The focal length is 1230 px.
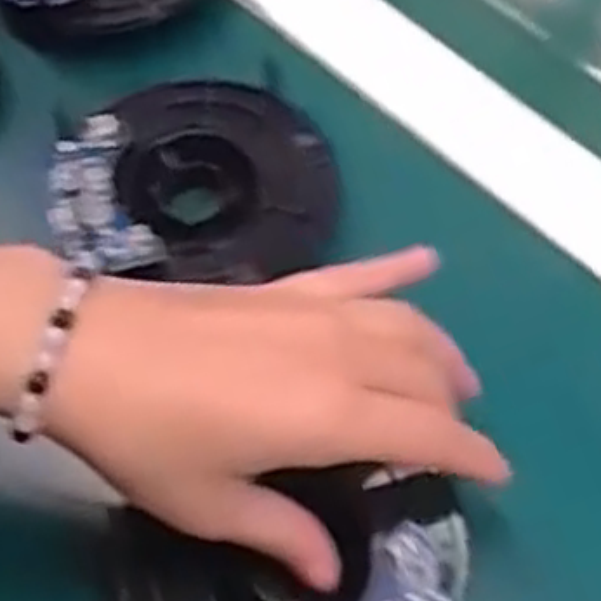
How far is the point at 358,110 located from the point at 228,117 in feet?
0.18

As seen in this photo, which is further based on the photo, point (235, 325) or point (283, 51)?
point (283, 51)

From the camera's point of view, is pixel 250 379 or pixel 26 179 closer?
pixel 250 379

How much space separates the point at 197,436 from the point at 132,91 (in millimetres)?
197

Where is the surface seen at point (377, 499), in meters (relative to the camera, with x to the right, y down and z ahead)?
(0.025, 0.065, 0.400)

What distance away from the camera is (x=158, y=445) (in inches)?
12.35

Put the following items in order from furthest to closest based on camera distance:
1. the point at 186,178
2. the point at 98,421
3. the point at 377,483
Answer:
the point at 186,178
the point at 377,483
the point at 98,421

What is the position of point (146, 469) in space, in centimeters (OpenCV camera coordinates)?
(-4.0, 4.4, 31.6)

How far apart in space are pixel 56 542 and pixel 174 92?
0.560ft

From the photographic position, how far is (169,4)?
493mm

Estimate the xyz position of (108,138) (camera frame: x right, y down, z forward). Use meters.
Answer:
(-0.069, -0.058, 0.441)

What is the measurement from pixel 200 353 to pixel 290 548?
6.7 cm

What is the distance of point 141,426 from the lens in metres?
0.31

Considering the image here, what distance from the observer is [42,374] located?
301 mm

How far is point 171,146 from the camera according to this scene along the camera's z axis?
454mm

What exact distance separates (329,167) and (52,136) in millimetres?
101

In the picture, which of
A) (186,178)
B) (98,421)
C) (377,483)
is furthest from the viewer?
(186,178)

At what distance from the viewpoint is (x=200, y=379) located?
0.32 metres

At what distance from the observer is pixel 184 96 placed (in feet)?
1.51

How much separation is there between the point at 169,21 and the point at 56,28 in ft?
0.15

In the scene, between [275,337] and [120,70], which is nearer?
[275,337]

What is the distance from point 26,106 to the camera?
0.46 m

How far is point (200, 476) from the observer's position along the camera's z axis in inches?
12.64
